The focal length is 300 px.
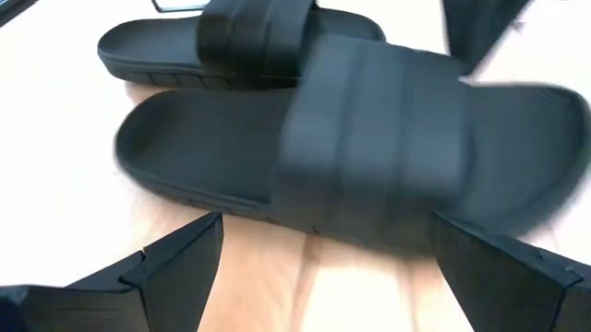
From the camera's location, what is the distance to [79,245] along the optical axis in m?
0.178

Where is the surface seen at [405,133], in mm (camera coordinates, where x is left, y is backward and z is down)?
(-45, -124, -15)

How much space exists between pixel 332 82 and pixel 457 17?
0.082m

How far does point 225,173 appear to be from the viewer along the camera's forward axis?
0.563 feet

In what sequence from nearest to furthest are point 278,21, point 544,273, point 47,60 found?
point 544,273, point 278,21, point 47,60

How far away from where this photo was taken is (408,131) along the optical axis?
0.125 m

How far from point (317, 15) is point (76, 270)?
242mm

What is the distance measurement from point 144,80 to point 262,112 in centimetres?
13.1

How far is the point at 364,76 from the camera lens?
0.146 metres

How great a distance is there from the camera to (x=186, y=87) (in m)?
0.255

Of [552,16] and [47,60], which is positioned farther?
[47,60]

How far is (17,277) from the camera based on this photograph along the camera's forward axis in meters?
0.171

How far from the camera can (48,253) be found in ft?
0.584

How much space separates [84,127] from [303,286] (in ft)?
0.747

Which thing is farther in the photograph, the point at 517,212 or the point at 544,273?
the point at 517,212

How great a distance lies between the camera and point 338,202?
126 mm

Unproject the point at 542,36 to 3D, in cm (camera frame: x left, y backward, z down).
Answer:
(-19.6, -23.8, -10.7)

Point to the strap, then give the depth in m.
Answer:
(369, 138), 0.124 m
